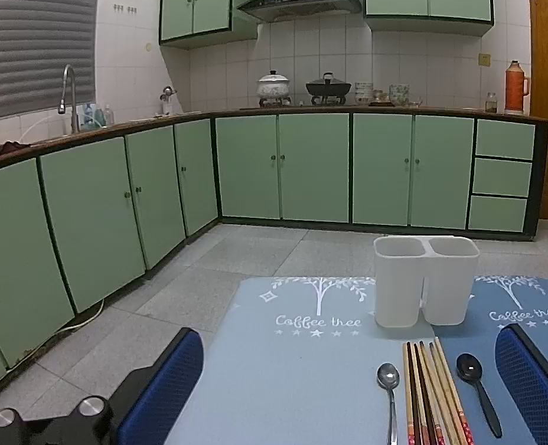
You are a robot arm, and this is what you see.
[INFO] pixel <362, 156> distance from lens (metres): 2.076
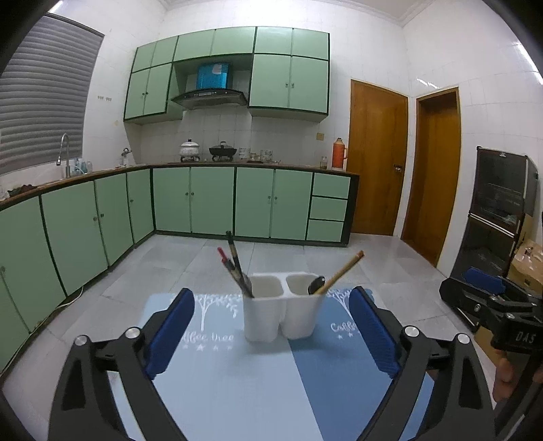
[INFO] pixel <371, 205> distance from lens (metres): 2.501
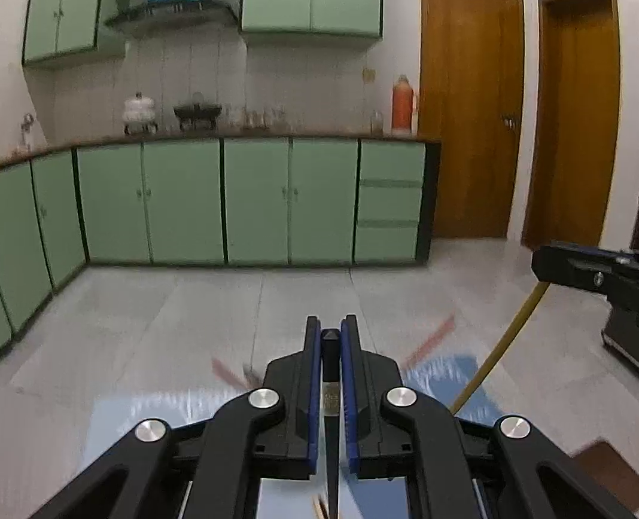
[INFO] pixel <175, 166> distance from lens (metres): 1.834
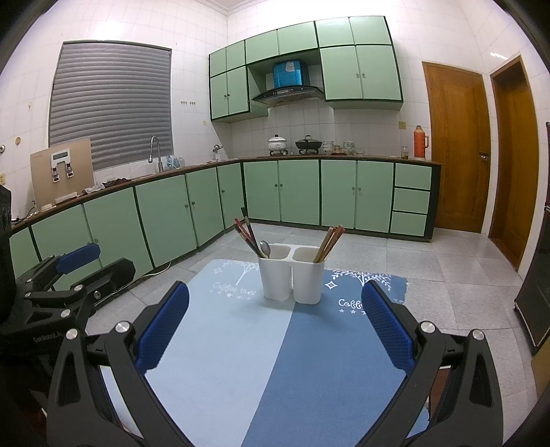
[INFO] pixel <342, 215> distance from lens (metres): 2.047
